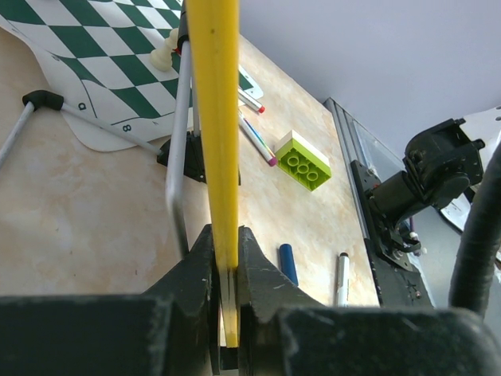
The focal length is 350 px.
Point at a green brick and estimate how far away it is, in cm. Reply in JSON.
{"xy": [303, 162], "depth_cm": 40.2}
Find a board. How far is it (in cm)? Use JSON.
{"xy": [91, 40], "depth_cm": 31.0}
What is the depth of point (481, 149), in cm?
40.2
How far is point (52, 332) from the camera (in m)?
0.032
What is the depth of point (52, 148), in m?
0.220
